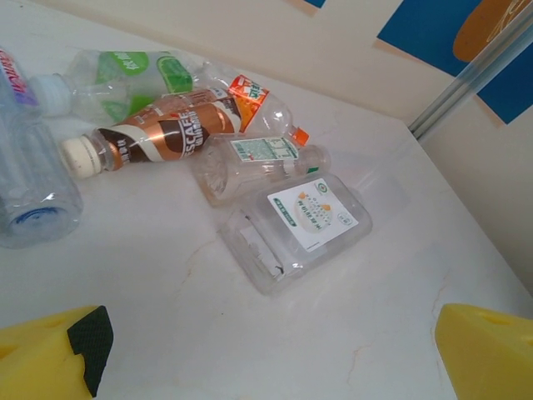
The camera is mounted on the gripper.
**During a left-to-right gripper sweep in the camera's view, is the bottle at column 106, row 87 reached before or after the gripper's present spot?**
Before.

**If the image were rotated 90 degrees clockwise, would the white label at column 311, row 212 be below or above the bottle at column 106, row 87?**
Below.

